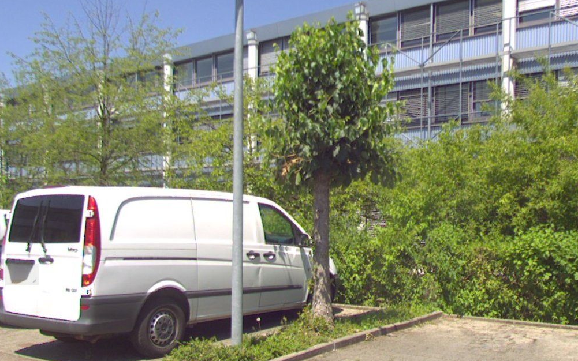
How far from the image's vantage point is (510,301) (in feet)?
28.0

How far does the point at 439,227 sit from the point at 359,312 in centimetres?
245

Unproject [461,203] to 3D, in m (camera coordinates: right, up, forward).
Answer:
(3.25, -0.42, 10.64)

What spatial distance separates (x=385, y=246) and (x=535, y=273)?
257cm

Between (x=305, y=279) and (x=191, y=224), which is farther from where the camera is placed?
(x=305, y=279)

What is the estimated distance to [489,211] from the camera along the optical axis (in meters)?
9.92

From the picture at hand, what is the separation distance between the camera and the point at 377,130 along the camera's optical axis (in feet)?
23.6

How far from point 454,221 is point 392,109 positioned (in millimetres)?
4701

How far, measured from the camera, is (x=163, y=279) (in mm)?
6419

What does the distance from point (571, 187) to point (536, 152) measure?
852 mm

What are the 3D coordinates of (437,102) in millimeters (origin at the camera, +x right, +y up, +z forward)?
(5644, 2869, 21707)

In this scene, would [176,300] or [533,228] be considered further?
[533,228]

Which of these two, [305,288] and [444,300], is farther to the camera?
[444,300]

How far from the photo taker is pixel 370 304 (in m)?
9.86

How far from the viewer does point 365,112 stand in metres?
6.96

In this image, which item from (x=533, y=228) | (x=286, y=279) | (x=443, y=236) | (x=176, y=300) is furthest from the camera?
(x=443, y=236)

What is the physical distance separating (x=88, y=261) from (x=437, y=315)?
515 centimetres

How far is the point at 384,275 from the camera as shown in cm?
967

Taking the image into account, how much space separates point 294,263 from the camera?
834 centimetres

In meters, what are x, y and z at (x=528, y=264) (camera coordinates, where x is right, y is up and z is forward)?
(3.50, -1.20, 8.18)

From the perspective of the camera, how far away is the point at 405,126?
7.02 meters

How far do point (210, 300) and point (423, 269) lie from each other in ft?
13.4

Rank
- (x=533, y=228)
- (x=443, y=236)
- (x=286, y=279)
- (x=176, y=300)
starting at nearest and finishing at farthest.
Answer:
1. (x=176, y=300)
2. (x=286, y=279)
3. (x=533, y=228)
4. (x=443, y=236)
